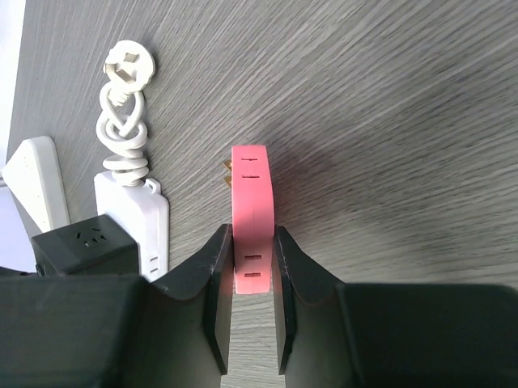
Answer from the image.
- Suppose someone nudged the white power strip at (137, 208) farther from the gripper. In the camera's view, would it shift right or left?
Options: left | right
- left
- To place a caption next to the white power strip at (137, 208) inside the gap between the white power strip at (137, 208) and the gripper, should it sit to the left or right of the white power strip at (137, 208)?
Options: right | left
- right
